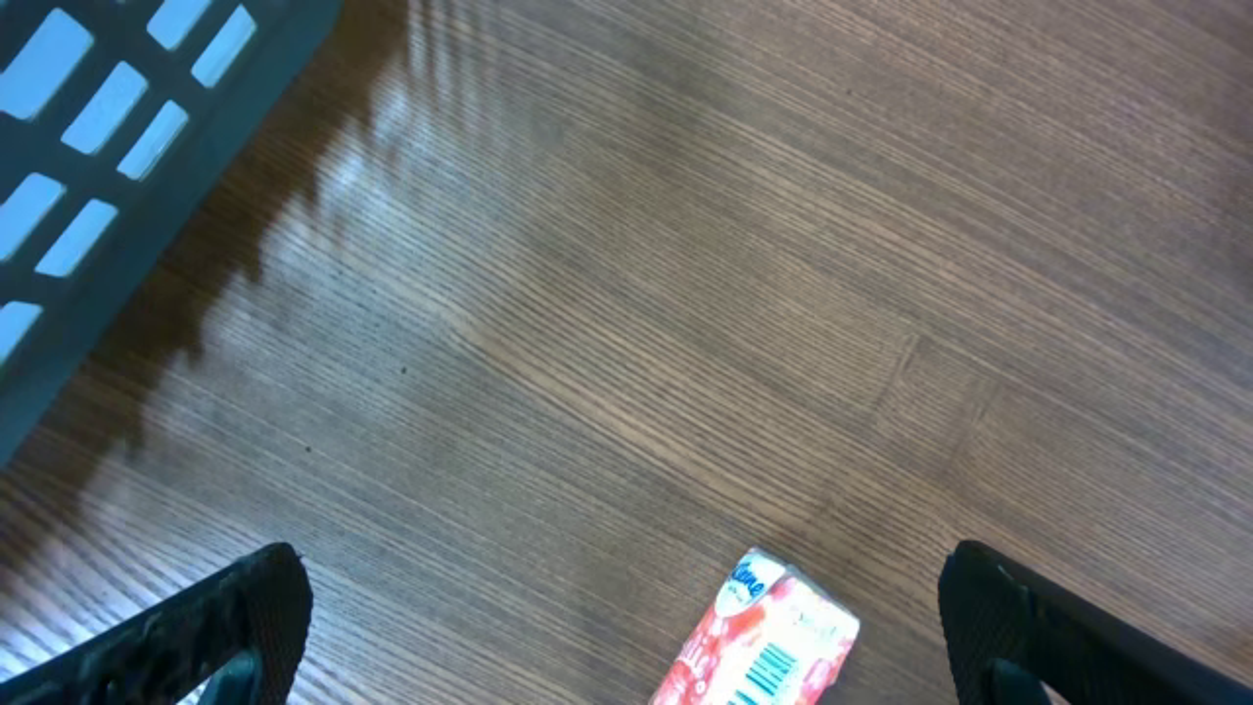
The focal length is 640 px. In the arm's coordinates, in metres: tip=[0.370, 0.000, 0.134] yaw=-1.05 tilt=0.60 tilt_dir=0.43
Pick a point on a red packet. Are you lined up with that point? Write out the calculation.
Red packet: at (768, 645)
Spot straight below the gripper: (600, 497)
Error right in the picture ≈ 0.050 m
Error up in the picture ≈ -0.040 m
Picture right, in the arm's axes = (cos(yaw), sin(yaw)) = (cos(-1.05), sin(-1.05)) = (0.498, -0.867)
Picture up, in the arm's axes = (-sin(yaw), cos(yaw)) = (0.867, 0.498)
Move = error right · picture right + error up · picture up = 0.050 · (0.498, -0.867) + (-0.040) · (0.867, 0.498) = (-0.010, -0.063) m
Goal = tip + move = (0.370, 0.000) + (-0.010, -0.063) = (0.360, -0.063) m
Distance to move = √((-0.010)² + (-0.063)²) = 0.064 m
Lined up (within 0.02 m)? 0.064 ≥ 0.02, so no
